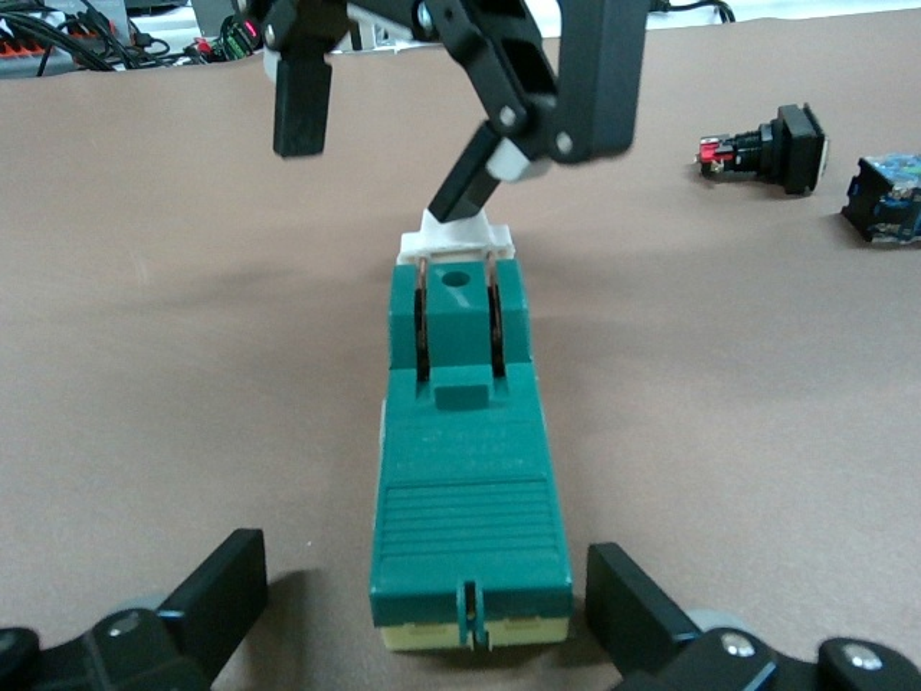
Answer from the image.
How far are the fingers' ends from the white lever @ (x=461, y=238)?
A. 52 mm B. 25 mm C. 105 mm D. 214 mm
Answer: C.
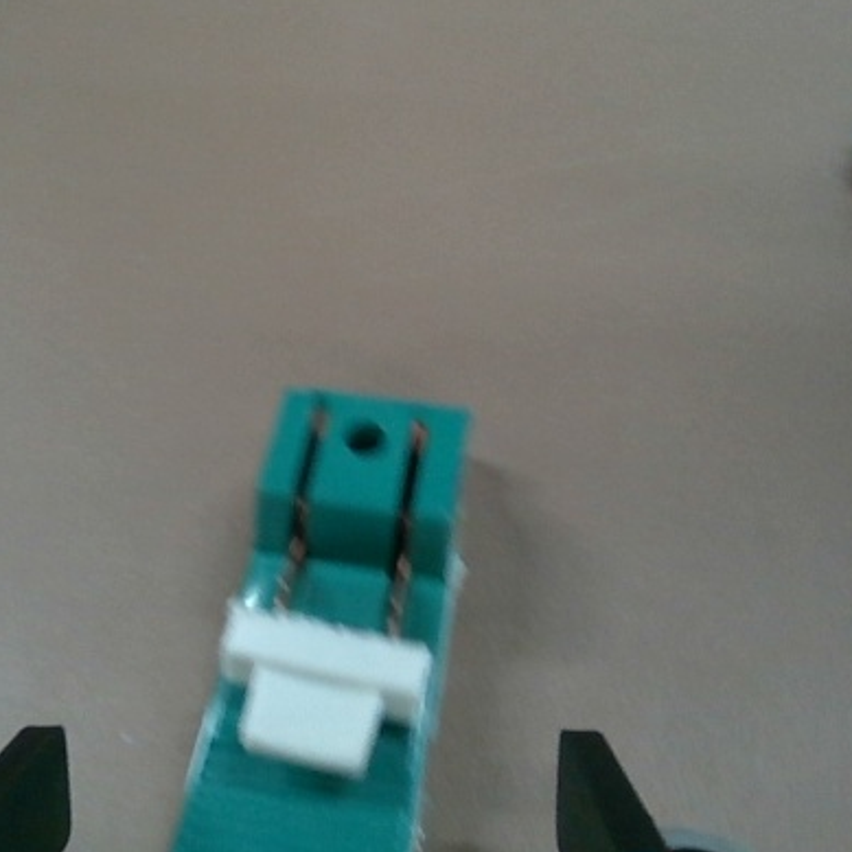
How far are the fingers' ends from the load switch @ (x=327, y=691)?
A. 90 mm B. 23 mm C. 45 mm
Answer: B.
